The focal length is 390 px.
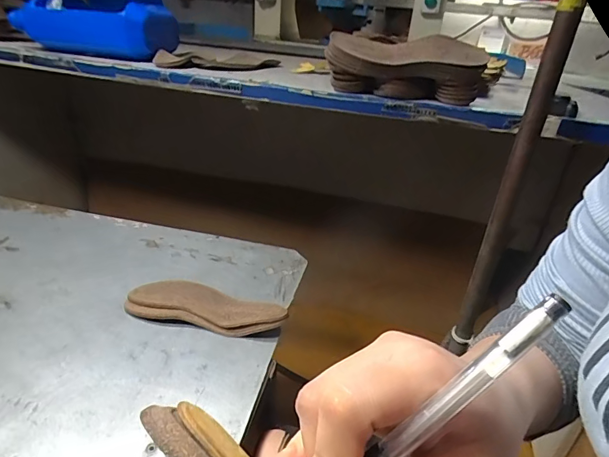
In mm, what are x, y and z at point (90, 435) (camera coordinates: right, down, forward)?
(-216, 209, 397)

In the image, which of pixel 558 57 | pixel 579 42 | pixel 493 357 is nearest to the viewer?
pixel 493 357

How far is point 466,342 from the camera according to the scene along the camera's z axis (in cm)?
65.4

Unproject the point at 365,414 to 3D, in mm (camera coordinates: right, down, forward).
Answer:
(20, 62, 132)

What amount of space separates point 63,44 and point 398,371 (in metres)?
0.824

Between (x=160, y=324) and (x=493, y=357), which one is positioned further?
(x=160, y=324)

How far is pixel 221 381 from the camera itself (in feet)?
1.540

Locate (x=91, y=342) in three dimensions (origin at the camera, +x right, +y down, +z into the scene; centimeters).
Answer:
(-27.6, 14.7, 51.0)

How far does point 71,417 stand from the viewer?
41.2cm

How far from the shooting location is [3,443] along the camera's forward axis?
38.1cm

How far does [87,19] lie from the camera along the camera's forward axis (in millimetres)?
643

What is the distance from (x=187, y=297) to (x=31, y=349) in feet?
0.635

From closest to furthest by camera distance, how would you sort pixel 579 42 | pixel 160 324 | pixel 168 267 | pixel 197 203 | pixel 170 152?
1. pixel 160 324
2. pixel 168 267
3. pixel 170 152
4. pixel 197 203
5. pixel 579 42

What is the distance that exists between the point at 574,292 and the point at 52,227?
2.727 ft

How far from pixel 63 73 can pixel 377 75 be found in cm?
55.1

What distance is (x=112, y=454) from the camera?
38.5cm

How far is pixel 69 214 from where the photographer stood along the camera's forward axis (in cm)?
80.8

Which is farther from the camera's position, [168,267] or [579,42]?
[579,42]

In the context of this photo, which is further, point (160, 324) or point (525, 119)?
point (160, 324)

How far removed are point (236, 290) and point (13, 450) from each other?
1.062 feet

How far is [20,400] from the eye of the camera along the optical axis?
0.427m

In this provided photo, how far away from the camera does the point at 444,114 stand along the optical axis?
1.892ft

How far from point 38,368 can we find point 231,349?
0.733ft
